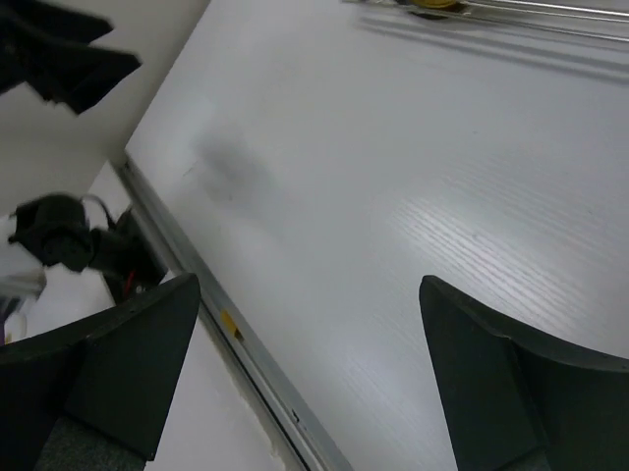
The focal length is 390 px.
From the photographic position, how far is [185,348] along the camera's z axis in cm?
13.7

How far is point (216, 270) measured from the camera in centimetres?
45.9

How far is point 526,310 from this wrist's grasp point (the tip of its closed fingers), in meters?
0.171

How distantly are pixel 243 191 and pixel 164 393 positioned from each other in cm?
37.2

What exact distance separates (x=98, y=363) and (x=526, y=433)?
8.9cm

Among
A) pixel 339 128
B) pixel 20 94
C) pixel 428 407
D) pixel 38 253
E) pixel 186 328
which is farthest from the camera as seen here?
pixel 20 94

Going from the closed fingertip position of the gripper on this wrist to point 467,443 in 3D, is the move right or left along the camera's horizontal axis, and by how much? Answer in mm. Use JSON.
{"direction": "right", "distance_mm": 44}

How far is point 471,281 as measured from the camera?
0.896ft

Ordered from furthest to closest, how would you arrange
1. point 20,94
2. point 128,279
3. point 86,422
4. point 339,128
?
point 20,94 > point 128,279 > point 339,128 > point 86,422

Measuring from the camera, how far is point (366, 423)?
29.0cm

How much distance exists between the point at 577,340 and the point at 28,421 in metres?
0.259

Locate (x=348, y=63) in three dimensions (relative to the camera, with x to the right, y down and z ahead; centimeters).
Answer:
(2.8, -18.8, 42.7)

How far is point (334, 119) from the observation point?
413 millimetres

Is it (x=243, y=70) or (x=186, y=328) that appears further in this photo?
(x=243, y=70)

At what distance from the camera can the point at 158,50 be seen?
726 millimetres

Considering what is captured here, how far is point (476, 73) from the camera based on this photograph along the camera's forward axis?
0.323 m

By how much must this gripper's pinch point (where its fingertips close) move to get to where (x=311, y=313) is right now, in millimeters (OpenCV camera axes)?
(-5, 55, 204)

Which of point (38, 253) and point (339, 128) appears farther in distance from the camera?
point (38, 253)

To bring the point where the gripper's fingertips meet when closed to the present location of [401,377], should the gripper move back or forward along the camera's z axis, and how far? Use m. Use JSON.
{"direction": "forward", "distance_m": 0.135}

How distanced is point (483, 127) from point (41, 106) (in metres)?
0.726

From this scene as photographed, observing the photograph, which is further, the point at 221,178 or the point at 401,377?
the point at 221,178

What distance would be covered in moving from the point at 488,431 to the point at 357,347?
0.758 feet

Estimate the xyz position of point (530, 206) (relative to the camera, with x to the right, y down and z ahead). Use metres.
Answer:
(0.143, -0.018, 0.265)

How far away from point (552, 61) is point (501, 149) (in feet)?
0.248

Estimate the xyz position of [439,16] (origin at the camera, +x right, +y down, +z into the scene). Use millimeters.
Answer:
(112, -208, 366)

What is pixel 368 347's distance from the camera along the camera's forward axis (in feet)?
1.009

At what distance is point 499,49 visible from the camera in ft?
1.038
